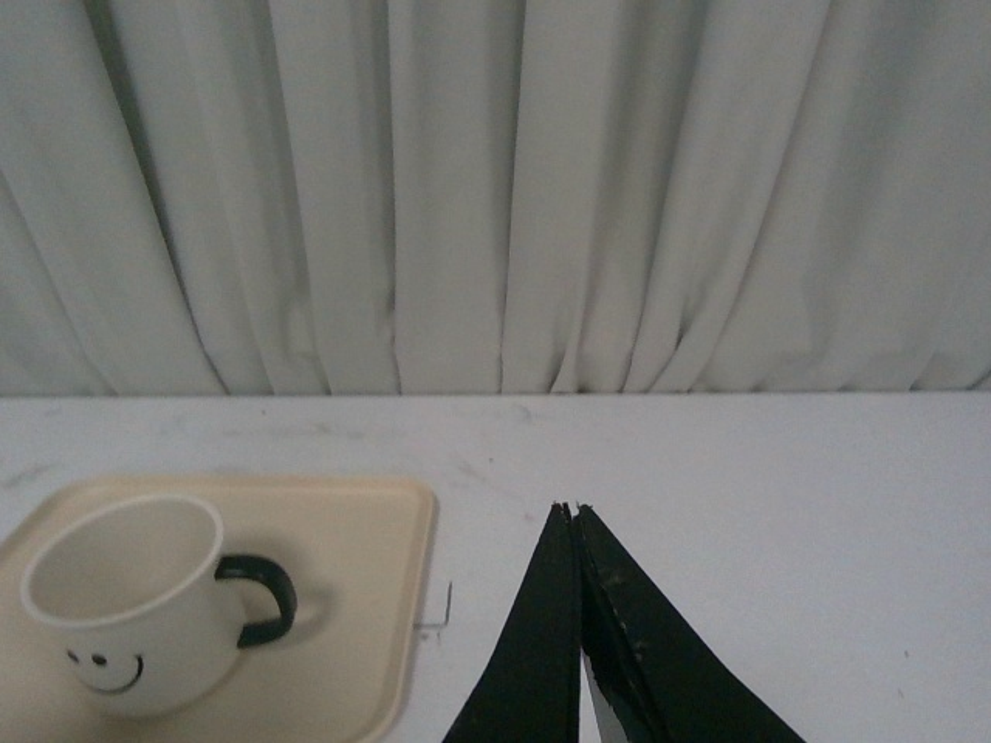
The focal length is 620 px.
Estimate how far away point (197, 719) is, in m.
0.33
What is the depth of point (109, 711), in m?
0.34
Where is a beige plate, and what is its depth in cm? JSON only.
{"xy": [349, 540], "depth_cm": 45.2}
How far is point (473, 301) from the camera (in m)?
0.55
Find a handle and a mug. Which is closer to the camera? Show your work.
Handle: pixel (256, 568), depth ≈ 33.6 cm
Mug: pixel (143, 646), depth ≈ 30.4 cm
Comparison: 30.4 < 33.6
Answer: mug
